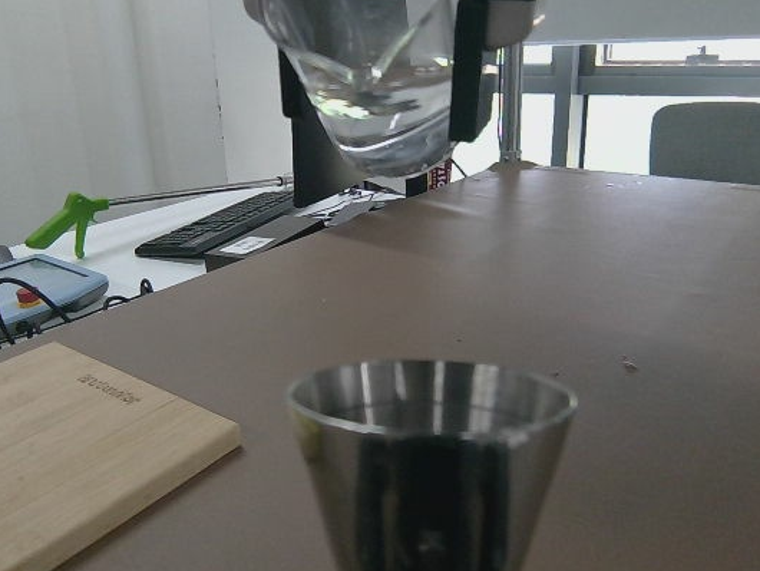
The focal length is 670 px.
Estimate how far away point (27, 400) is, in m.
0.498
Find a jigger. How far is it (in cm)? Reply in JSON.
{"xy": [433, 455], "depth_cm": 9.0}
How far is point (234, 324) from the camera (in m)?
0.656
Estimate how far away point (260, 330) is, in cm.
63.9
